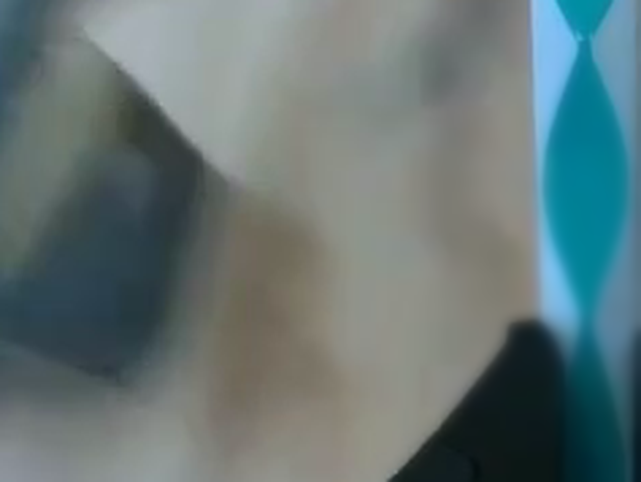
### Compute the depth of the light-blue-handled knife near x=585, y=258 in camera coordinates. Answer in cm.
9cm

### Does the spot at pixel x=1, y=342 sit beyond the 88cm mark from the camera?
no

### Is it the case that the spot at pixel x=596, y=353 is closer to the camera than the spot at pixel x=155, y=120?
yes

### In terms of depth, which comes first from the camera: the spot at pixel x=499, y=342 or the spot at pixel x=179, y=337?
the spot at pixel x=499, y=342

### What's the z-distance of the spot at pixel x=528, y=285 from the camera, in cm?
32cm

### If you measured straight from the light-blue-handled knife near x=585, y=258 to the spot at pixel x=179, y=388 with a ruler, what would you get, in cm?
32cm

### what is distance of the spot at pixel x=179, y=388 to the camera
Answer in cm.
40cm

